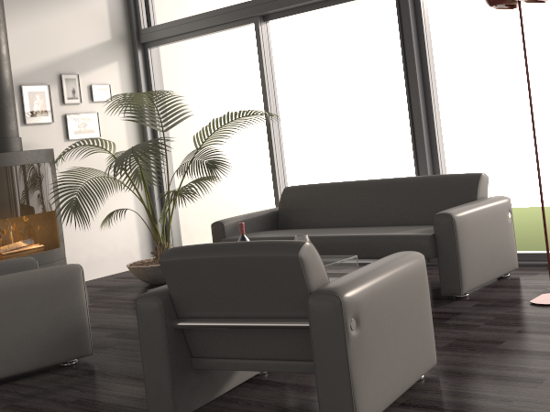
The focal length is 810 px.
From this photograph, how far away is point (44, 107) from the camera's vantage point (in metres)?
7.44

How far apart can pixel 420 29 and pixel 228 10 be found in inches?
79.0

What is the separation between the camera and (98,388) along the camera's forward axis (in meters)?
4.05

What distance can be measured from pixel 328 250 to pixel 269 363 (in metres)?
2.27

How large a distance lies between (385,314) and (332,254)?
90.1 inches

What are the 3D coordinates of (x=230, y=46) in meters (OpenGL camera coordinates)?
(-0.51, 1.83, -9.26)

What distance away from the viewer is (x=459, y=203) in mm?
5471

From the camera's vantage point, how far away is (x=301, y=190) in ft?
21.3

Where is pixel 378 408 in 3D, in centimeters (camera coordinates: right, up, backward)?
(38, -74, -302)

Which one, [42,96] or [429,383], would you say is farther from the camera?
[42,96]

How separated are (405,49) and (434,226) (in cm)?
178

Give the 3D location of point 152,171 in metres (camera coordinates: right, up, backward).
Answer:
(-1.18, 0.34, -7.97)

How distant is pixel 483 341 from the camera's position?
3.94 m

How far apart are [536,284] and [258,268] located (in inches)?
105

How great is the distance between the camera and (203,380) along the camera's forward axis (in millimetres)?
3462

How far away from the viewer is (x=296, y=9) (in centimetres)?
695

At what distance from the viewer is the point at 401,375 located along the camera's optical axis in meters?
3.21

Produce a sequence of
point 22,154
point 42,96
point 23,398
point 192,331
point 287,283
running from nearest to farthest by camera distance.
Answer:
point 287,283, point 192,331, point 23,398, point 22,154, point 42,96

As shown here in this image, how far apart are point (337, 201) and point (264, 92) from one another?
60.7 inches

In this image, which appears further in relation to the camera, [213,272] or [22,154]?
[22,154]

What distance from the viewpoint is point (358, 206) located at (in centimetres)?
603

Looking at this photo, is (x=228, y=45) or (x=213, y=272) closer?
(x=213, y=272)

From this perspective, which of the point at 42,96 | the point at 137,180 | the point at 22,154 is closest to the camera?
the point at 22,154
